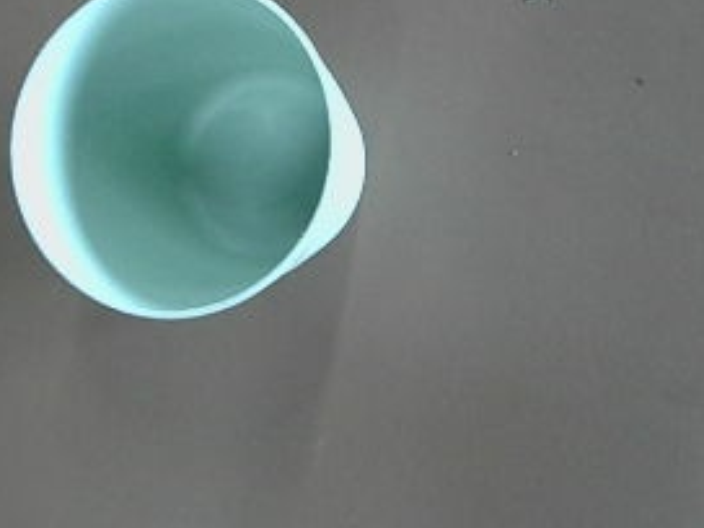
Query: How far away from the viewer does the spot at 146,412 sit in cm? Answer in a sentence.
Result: The spot at 146,412 appears at a camera distance of 35.1 cm.
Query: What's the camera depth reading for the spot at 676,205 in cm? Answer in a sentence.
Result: The range from the camera to the spot at 676,205 is 31.9 cm.
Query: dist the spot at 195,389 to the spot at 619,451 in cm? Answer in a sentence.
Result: The distance separating the spot at 195,389 and the spot at 619,451 is roughly 12.0 cm.
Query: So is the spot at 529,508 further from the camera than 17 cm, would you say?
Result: yes
